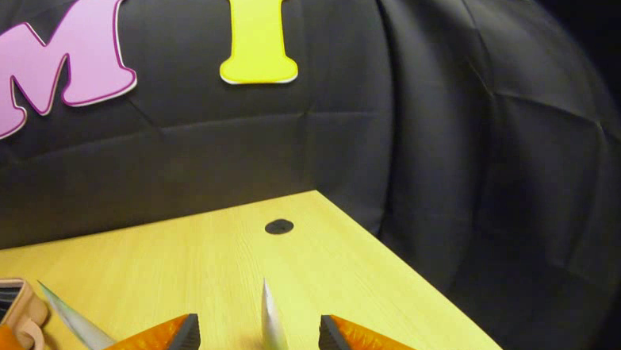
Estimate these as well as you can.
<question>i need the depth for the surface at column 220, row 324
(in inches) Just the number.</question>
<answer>9.2</answer>
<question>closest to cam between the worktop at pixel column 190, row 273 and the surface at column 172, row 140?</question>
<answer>worktop at pixel column 190, row 273</answer>
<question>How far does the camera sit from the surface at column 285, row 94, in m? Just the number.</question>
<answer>0.510</answer>
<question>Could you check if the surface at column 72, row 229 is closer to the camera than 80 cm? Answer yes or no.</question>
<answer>Yes</answer>
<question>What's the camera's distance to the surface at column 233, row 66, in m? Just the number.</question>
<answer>0.438</answer>
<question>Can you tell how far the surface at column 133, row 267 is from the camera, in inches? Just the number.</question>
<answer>12.8</answer>
